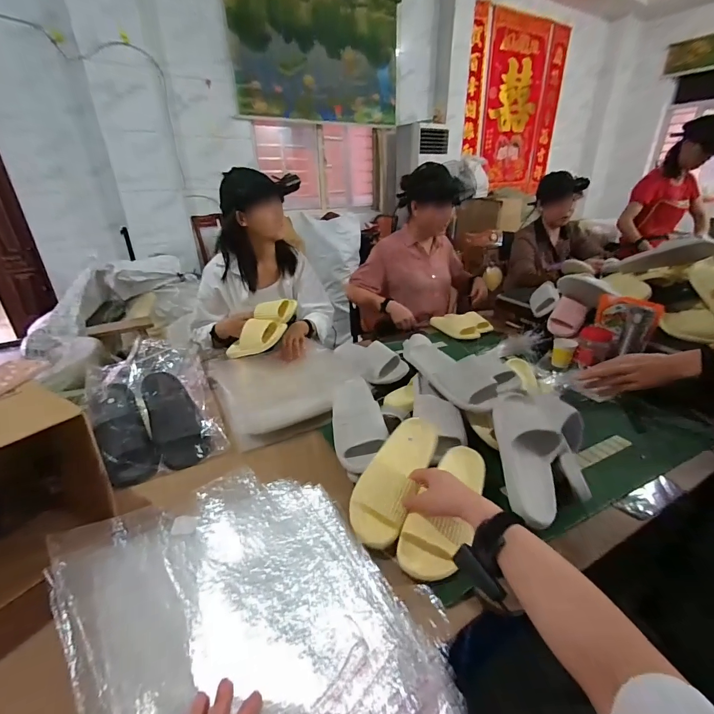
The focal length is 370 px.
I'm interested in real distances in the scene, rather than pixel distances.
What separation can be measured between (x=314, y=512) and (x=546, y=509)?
0.404 meters

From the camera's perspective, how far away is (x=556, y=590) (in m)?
0.399

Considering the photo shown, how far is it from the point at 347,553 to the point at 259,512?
0.562ft

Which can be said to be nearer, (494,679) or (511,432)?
(511,432)

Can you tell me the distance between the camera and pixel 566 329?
4.463 ft

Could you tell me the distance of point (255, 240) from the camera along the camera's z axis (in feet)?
4.247

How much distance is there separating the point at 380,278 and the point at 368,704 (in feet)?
5.047

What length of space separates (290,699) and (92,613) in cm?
28.0

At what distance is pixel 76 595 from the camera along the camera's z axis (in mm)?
479

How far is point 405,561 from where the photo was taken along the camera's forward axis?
1.825 ft

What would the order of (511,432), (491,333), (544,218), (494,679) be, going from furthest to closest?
(544,218)
(491,333)
(494,679)
(511,432)

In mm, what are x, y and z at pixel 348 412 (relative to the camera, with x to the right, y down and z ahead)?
(-18, 124, 818)

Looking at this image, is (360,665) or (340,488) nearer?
(360,665)

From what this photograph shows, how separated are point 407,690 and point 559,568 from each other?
22.2 cm

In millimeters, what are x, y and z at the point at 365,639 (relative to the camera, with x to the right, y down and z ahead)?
(11, 350, 449)

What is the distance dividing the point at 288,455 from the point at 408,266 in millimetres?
1111

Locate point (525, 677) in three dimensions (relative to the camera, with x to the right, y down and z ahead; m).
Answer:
(0.352, 0.669, 0.745)

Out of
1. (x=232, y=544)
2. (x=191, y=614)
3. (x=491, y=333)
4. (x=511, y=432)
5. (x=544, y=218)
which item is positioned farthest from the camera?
(x=544, y=218)

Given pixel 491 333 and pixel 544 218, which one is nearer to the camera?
pixel 491 333

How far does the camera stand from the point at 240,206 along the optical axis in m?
1.242

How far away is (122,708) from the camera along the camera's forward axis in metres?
0.395

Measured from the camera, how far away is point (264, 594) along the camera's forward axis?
51.5 cm

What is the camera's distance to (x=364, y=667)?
1.396 ft
